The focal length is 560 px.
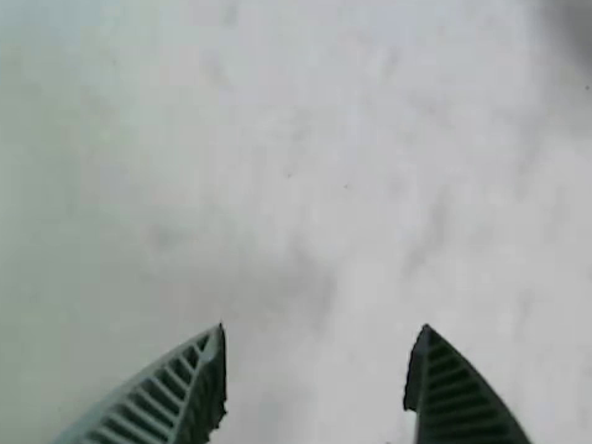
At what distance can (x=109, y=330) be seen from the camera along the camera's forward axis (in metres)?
0.152

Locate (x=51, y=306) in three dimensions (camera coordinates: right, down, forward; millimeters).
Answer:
(-69, 24, 153)

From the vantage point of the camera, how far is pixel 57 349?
151 millimetres

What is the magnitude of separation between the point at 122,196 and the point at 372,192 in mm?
70

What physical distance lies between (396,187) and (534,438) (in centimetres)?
7.2

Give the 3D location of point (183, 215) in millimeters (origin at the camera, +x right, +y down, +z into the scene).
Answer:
(-31, -2, 155)

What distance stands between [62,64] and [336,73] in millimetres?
81

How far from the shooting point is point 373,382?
14.8 cm

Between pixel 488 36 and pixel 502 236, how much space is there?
0.179 ft

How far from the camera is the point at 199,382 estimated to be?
0.352 ft

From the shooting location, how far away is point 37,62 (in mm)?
163

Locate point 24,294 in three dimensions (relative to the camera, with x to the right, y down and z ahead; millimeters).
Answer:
(-77, 21, 154)

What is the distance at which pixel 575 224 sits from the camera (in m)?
0.152

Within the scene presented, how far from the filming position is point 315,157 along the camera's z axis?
0.514 feet

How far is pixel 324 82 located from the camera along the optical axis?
6.28 inches

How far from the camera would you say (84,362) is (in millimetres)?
151

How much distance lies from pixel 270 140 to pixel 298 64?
2.3cm
